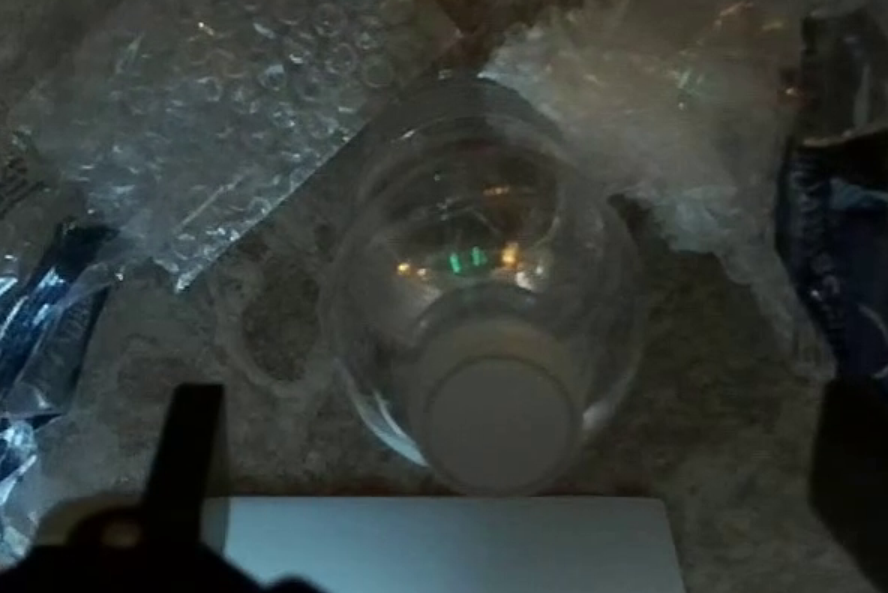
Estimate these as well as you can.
If someone viewed this photo upside down, would the bottle at <485, 273> look higher than the white cap at <498, 379> to them? No.
In OpenGL-style texture coordinates with v = 0 at the bottom of the image, which has the smaller v, the white cap at <498, 379> or the bottle at <485, 273>? The white cap.
